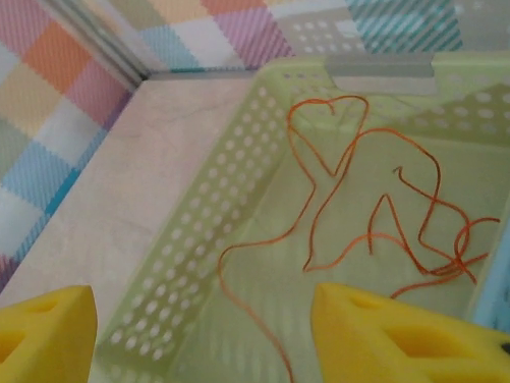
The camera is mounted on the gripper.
What's the fingertip-to-target distance if the target is the lime basket near x=181, y=265 (centimetres)? 24.7
